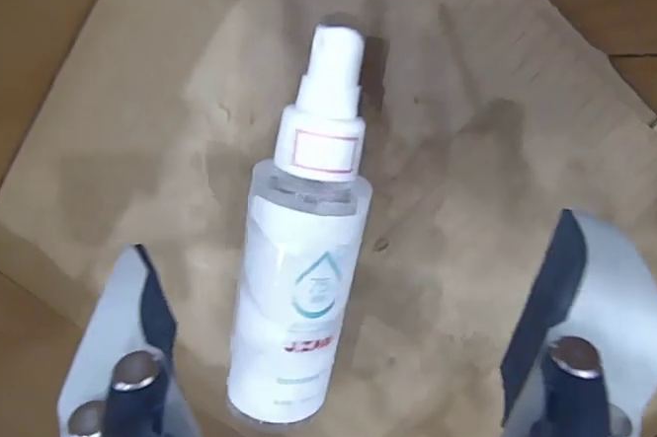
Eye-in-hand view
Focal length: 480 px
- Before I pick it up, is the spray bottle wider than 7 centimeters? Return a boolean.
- false
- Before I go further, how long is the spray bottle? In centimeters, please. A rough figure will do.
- It's about 12 centimeters long.
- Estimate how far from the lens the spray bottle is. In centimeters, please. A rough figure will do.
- It's roughly 13 centimeters from the lens.
